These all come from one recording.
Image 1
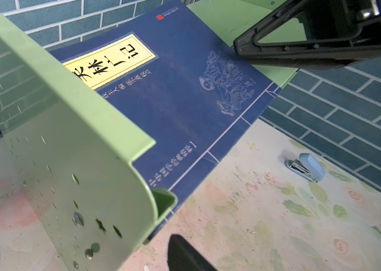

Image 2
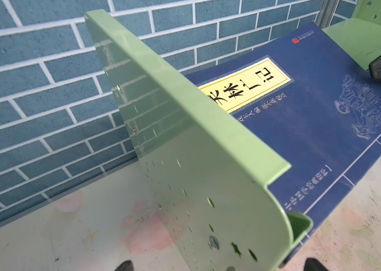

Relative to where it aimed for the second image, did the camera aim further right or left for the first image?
Right.
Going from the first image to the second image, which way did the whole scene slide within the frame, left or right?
Right.
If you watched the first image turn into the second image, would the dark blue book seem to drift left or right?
Right.
